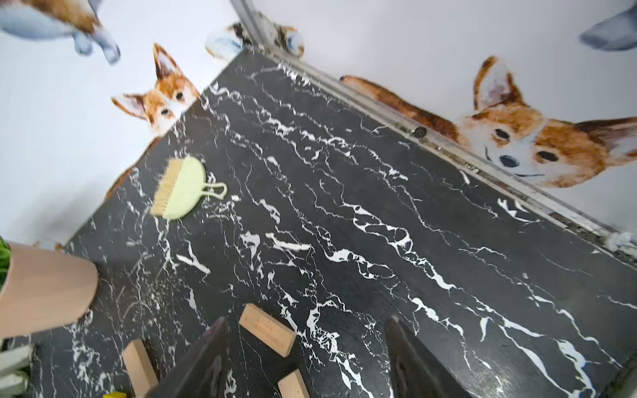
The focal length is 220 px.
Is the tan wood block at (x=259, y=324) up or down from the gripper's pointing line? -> down
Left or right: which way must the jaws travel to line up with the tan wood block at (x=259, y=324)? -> left
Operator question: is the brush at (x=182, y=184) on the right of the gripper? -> no
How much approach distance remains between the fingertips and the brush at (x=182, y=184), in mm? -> approximately 325 millimeters
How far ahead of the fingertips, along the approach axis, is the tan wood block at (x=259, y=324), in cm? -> approximately 12.7 centimeters
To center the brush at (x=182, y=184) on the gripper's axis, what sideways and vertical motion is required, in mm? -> left 243 millimeters / down 73 millimeters
